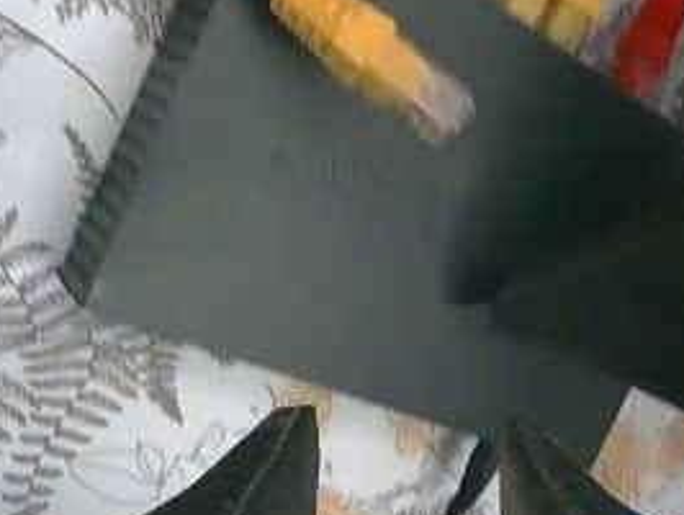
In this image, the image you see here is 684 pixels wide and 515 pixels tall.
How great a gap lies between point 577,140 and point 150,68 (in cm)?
10.6

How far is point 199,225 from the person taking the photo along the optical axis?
0.715 feet

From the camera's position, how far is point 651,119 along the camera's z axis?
264mm

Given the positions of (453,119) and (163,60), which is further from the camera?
(163,60)

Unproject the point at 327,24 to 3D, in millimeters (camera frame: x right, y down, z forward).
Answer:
(-2, -44, 194)

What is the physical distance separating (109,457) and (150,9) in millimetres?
107

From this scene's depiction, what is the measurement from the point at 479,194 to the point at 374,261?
0.104 feet

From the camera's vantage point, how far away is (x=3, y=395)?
235 millimetres

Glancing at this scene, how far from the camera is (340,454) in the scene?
280 millimetres

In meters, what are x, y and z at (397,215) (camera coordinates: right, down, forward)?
(0.013, -0.010, 0.238)

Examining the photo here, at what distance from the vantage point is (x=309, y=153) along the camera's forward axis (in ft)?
0.736

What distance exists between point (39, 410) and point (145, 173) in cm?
6.8

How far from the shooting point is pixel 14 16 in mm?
215

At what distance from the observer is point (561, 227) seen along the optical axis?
10.26 inches

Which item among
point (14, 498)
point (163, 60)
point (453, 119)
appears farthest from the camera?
point (14, 498)

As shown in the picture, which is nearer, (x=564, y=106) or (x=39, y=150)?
(x=39, y=150)

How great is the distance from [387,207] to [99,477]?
0.320 feet

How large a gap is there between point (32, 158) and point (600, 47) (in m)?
0.155

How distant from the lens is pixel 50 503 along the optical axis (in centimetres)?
24.7

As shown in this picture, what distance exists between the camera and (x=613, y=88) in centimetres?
25.6

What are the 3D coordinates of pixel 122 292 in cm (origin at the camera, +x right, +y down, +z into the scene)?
(-4.6, 0.7, 21.4)

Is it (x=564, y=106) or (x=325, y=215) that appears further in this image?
(x=564, y=106)

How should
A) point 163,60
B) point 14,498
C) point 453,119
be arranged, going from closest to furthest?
point 453,119 → point 163,60 → point 14,498
